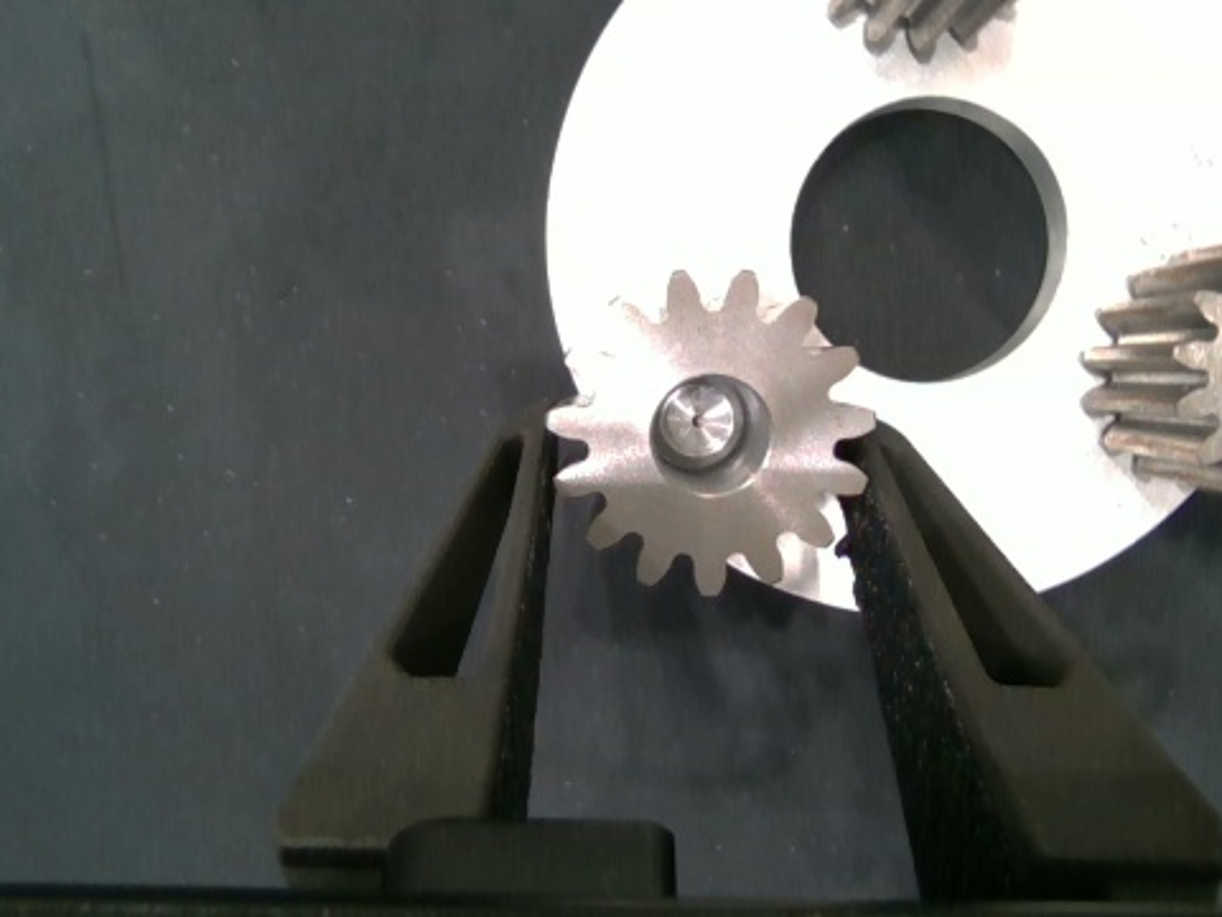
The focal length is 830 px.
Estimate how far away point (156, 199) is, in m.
0.151
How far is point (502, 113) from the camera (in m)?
0.151
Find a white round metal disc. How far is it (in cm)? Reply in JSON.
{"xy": [1126, 90], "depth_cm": 14.5}
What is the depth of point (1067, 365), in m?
0.151
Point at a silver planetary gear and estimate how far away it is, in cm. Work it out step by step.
Location: (709, 421)
Edge pixels: (616, 541), (817, 318)
Size in pixels = √((817 - 616)² + (541 - 318)²) = 300 px
Physical size ≈ 3.8 cm
Distance = focal length × physical size / size in pixels = 830 × 3.8 / 300 = 10.5 cm
